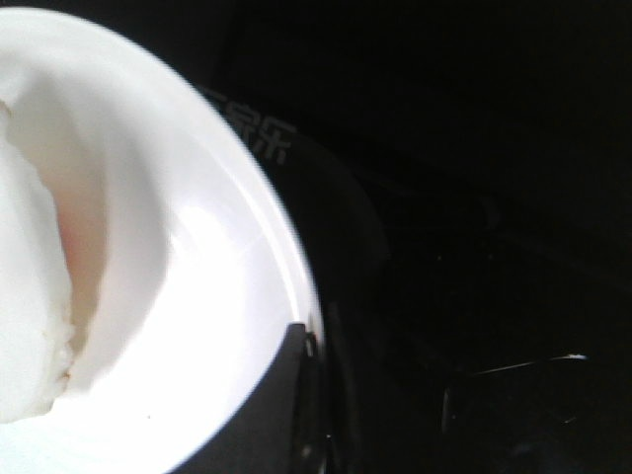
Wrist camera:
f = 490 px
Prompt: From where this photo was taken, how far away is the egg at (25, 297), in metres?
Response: 0.146 metres

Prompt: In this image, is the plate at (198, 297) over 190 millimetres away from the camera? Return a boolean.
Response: False

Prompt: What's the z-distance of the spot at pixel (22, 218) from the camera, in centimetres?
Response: 14.3 centimetres

